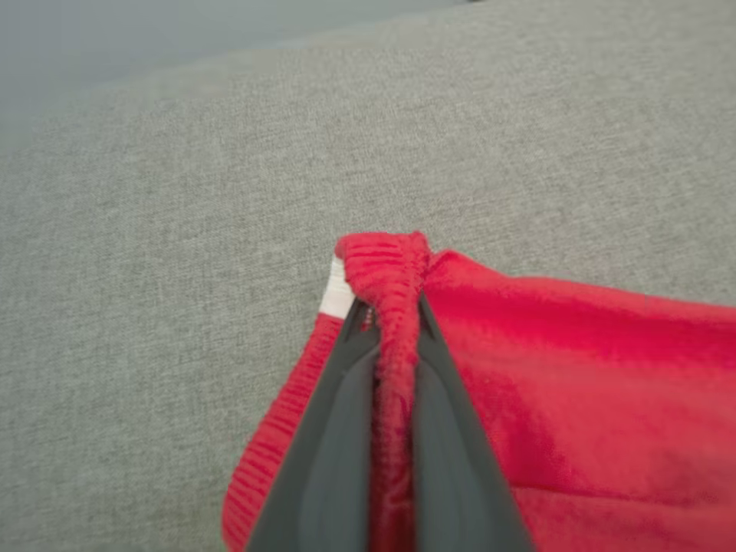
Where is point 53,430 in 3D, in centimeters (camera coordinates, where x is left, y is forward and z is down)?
(10.3, 12.1, 5.1)

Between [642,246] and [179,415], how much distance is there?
0.545 ft

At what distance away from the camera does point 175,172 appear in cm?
16.2

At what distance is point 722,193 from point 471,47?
129mm

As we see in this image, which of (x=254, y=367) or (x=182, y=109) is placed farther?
(x=182, y=109)

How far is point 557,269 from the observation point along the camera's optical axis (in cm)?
12.8

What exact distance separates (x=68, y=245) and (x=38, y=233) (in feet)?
0.06

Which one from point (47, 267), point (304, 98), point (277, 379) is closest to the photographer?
point (277, 379)

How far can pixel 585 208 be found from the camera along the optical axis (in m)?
0.14

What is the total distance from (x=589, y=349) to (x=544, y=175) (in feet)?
0.22

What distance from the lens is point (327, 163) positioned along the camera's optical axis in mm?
156

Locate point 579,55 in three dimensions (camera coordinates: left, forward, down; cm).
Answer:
(-10.4, 17.6, -10.8)

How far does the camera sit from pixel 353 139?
161mm

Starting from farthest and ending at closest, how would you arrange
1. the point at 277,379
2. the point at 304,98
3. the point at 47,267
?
the point at 304,98, the point at 47,267, the point at 277,379

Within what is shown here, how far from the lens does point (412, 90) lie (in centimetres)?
17.3

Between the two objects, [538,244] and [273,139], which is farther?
[273,139]

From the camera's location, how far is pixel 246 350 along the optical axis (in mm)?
126

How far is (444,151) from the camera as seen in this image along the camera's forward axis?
15.4cm

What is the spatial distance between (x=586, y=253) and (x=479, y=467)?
0.10m

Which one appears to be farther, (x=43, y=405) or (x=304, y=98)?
(x=304, y=98)

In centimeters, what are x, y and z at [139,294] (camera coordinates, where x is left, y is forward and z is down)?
(8.4, 13.8, 0.7)

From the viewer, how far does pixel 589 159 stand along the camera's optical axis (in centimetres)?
14.6

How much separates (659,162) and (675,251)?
4.0cm
